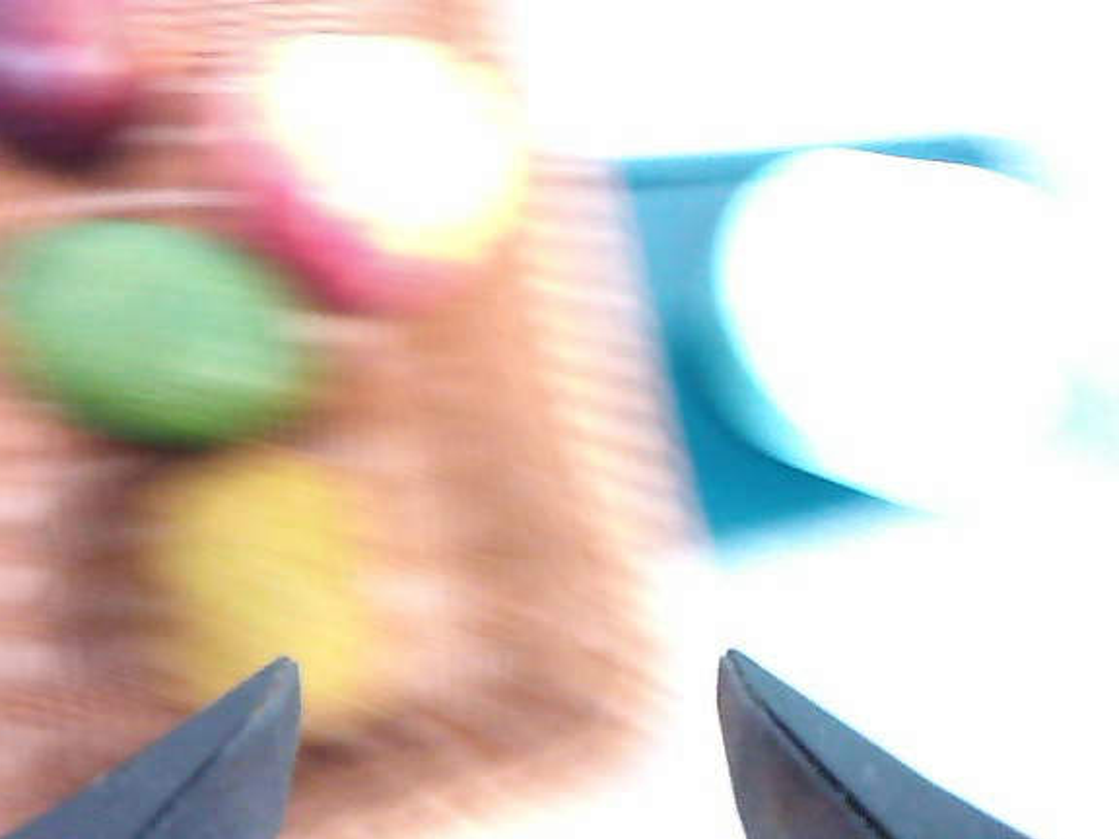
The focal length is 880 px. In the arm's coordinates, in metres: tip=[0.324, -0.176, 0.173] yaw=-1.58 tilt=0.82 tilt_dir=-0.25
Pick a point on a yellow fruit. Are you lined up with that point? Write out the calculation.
Yellow fruit: pixel (261, 564)
Going straight down, the gripper lands at: (401, 772)
Error right in the image ≈ -0.040 m
Error up in the image ≈ 0.044 m
Image right, in the arm's axes = (cos(yaw), sin(yaw)) = (cos(-1.58), sin(-1.58)) = (-0.009, -1.000)
Image up, in the arm's axes = (-sin(yaw), cos(yaw)) = (1.000, -0.009)
Move = error right × image right + error up × image up = -0.040 × (-0.009, -1.000) + 0.044 × (1.000, -0.009) = (0.044, 0.040) m
New position = tip + move = (0.324, -0.176) + (0.044, 0.040) = (0.368, -0.136) m
Length of the move = √(0.044² + 0.040²) = 0.059 m
Lined up (within 0.02 m)? 0.059 ≥ 0.02, so no
